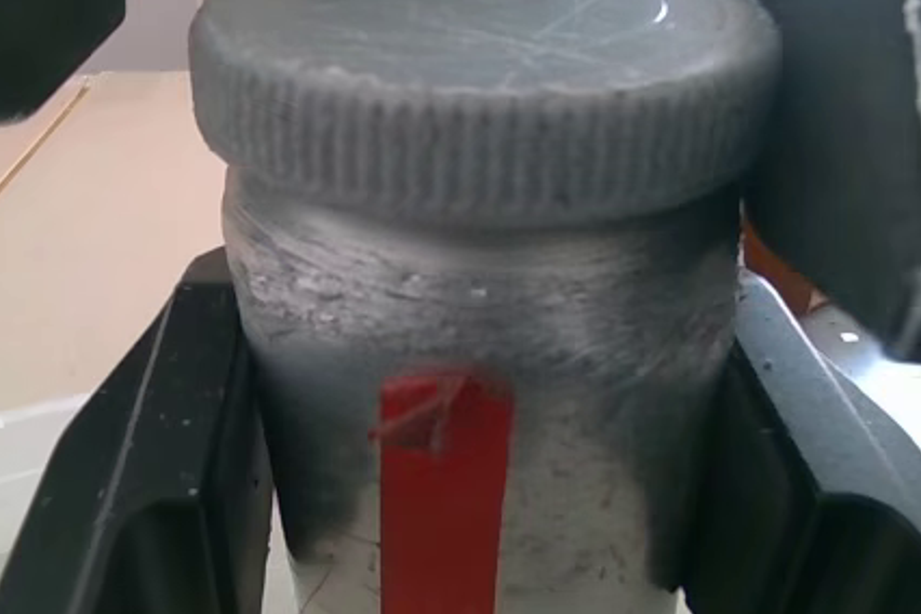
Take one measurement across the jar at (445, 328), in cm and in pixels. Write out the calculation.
Physical size: about 3.9 cm
Edge pixels: (245, 328), (731, 328)
Size in pixels = 731 - 245 = 486 px
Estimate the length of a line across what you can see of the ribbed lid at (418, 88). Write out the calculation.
Physical size: about 4.1 cm
Edge pixels: (193, 88), (770, 88)
Size in pixels = 770 - 193 = 577 px
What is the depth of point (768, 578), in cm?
6.4
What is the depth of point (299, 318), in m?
0.064
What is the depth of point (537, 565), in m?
0.068
